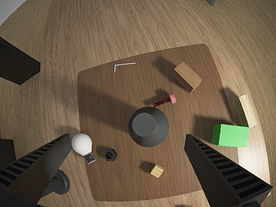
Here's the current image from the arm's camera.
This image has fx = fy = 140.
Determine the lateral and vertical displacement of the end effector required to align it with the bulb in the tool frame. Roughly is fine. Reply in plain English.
133 mm left and 131 mm down in the tool frame.

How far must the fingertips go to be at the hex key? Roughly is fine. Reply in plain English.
approx 342 mm

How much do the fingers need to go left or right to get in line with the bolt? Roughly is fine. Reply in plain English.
From here, 91 mm right.

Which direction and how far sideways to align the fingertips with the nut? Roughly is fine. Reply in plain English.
I'd say 75 mm left.

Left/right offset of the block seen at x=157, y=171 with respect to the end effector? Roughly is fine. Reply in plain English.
Probably 56 mm right.

